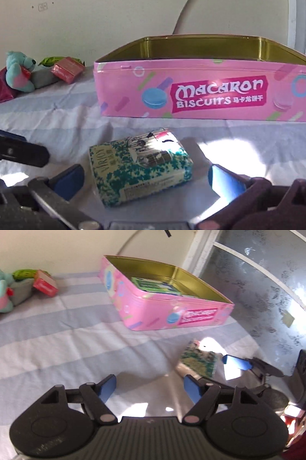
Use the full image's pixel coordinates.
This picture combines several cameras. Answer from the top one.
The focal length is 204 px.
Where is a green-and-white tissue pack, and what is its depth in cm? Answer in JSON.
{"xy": [141, 166], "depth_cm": 14.7}
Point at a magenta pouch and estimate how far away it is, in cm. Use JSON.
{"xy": [4, 91], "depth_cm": 36.5}
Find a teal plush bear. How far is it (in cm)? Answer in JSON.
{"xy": [17, 70], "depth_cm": 34.4}
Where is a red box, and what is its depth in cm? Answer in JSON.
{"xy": [68, 69], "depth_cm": 40.6}
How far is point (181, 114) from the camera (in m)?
0.23
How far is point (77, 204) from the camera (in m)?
0.14
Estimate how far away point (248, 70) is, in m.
0.19
